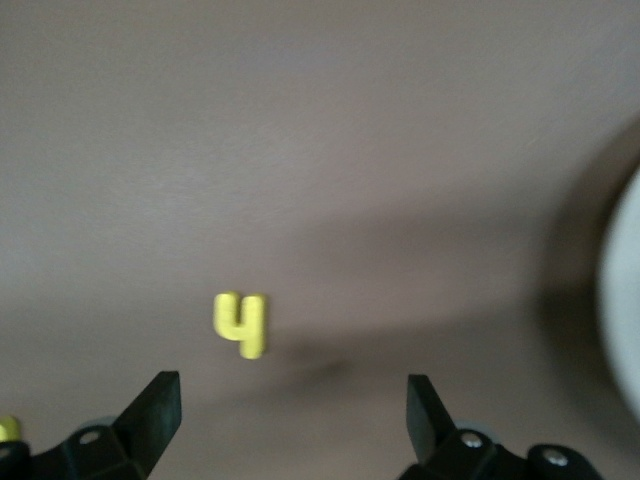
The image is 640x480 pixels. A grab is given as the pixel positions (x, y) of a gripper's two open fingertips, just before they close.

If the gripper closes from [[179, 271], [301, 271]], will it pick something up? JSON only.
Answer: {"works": false, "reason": "misses"}

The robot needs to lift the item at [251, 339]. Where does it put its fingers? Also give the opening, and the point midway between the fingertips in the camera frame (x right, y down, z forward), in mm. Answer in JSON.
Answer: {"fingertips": [[200, 318], [286, 326]], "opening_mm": 46, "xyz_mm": [-42, 43, 204]}

